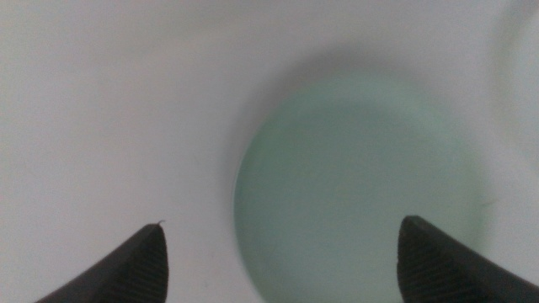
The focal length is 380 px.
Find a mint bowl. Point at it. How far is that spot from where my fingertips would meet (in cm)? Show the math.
Where the fingertips would meet: pixel (285, 245), depth: about 11.9 cm
Mint bowl: pixel (357, 186), depth: about 28.7 cm
Forward = object depth - fingertip depth = 28.7 - 11.9 = 16.8 cm
Right of the fingertips: about 5.9 cm
Down from the fingertips: about -0.4 cm
Straight-line distance = sqrt(forward^2 + right^2 + down^2) = sqrt(16.8^2 + 5.9^2 + (-0.4)^2) = 17.8 cm
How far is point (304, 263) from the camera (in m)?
0.27
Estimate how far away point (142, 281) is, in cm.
9.9
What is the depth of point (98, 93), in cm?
27.4
